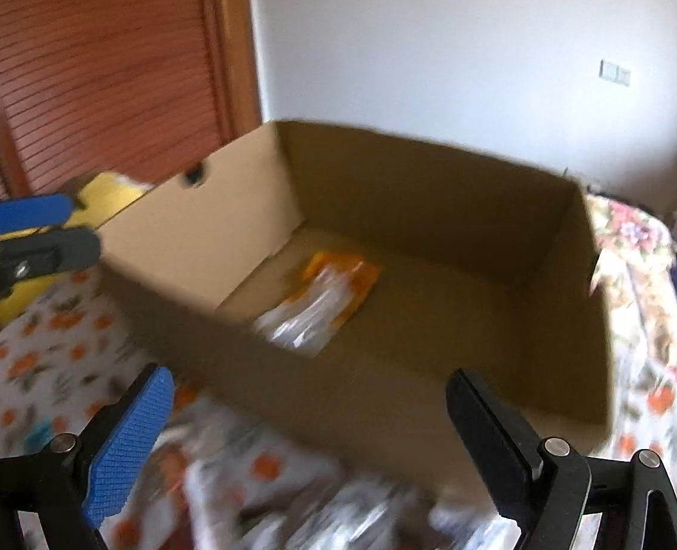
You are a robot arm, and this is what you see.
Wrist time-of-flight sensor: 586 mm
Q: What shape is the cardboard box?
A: The box is rectangular.
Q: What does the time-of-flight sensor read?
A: The time-of-flight sensor reads 586 mm.
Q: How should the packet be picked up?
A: Pinch it gently from above.
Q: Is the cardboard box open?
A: Yes, it's open.
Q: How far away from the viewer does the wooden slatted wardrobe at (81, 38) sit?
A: The camera is 53.1cm from the wooden slatted wardrobe at (81, 38).
